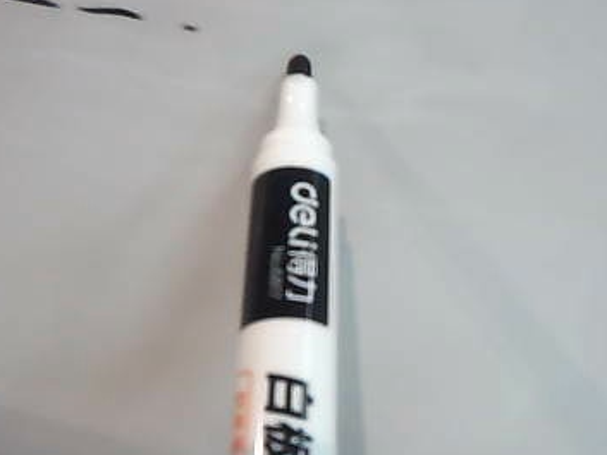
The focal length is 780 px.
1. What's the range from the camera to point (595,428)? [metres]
About 0.174 metres
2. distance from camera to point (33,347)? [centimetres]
About 24.3 centimetres
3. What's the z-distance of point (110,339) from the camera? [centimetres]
About 22.7 centimetres
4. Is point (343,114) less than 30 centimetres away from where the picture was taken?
Yep
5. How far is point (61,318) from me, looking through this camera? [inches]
About 9.1 inches
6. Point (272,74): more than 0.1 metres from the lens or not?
Yep
